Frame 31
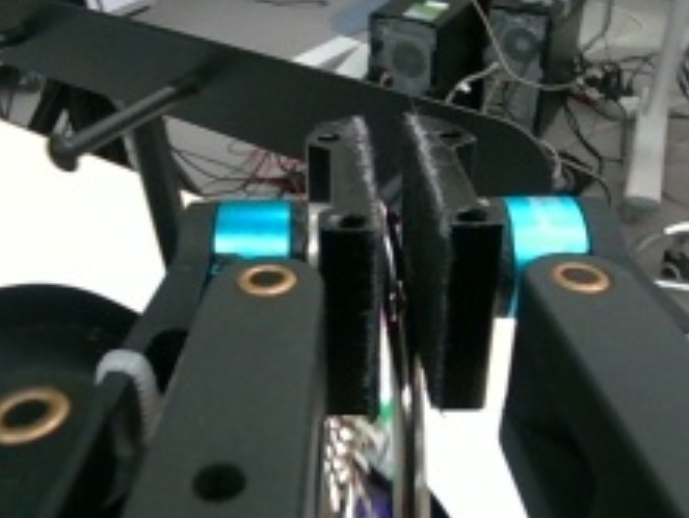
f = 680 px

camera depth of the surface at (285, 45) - 219 centimeters
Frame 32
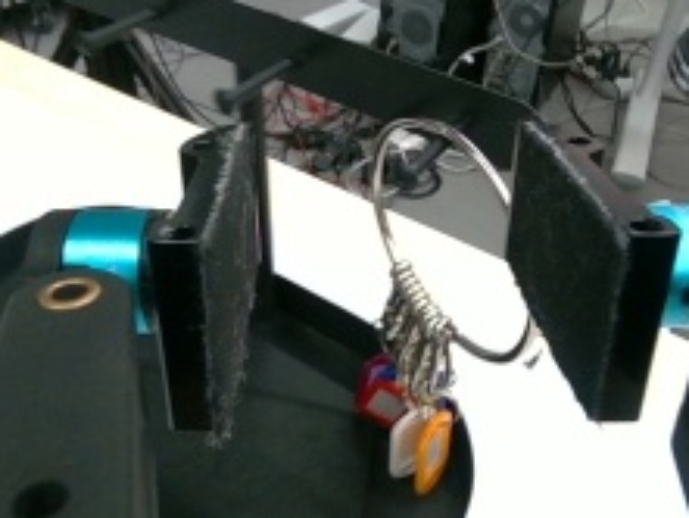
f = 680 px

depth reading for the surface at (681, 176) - 161 centimeters
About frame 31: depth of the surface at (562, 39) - 158 centimeters
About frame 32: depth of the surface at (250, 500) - 30 centimeters
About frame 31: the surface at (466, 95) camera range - 155 centimeters
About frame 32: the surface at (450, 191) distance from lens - 161 centimeters
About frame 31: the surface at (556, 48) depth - 155 centimeters
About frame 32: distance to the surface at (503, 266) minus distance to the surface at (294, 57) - 21 centimeters
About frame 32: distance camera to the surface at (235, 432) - 33 centimeters
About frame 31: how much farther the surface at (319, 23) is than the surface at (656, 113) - 71 centimeters
